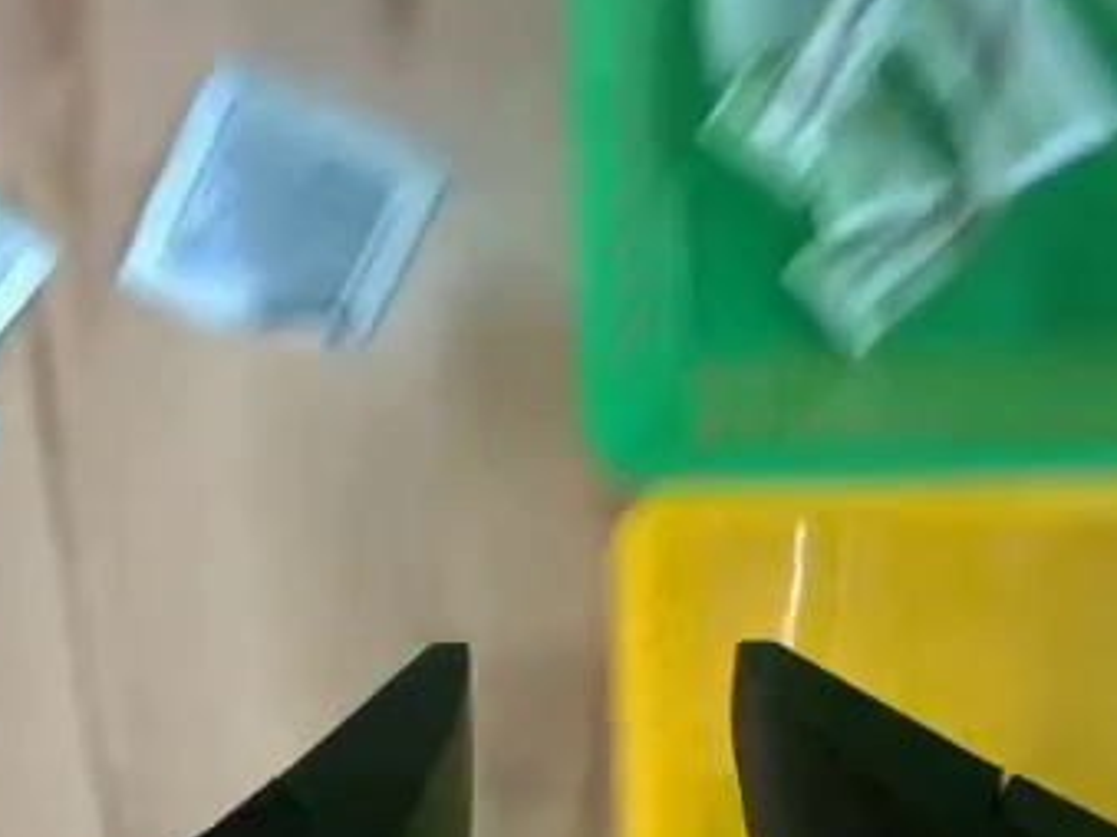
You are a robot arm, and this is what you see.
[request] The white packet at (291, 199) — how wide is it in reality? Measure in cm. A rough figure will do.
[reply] 5 centimeters
